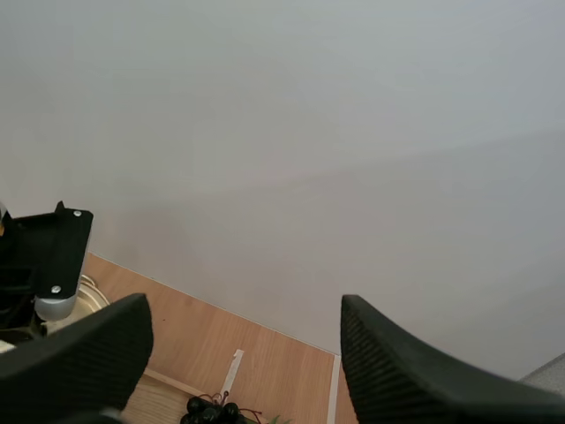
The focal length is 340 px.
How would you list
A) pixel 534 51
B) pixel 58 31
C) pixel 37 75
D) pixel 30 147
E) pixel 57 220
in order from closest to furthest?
pixel 534 51, pixel 57 220, pixel 58 31, pixel 37 75, pixel 30 147

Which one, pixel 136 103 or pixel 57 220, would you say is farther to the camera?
pixel 136 103

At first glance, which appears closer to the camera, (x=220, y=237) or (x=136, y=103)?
(x=136, y=103)

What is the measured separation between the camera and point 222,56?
0.35 meters

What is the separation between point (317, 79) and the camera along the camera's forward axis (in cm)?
33.8

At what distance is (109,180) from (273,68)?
0.955 ft

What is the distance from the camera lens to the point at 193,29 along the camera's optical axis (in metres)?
0.34

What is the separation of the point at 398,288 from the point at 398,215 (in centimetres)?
12.5

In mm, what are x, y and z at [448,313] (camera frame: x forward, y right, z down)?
(481, 232, 138)

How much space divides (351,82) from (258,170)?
0.15 m

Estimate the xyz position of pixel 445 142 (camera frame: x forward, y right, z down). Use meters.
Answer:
(0.346, 0.163, -0.074)

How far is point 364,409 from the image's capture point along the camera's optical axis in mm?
89

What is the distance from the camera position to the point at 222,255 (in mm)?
518

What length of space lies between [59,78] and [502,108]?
0.48 m

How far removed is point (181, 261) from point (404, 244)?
1.110ft

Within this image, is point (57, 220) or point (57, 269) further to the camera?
point (57, 220)

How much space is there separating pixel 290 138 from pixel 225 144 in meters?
0.08

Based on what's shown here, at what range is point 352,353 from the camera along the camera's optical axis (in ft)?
0.33

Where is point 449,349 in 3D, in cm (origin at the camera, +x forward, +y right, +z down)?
(52.5, 25.5, 20.7)

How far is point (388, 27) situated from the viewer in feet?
0.98

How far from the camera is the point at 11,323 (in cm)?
31.3

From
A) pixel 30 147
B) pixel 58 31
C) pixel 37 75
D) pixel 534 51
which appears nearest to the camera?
pixel 534 51

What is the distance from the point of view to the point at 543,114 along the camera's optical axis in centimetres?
31.1
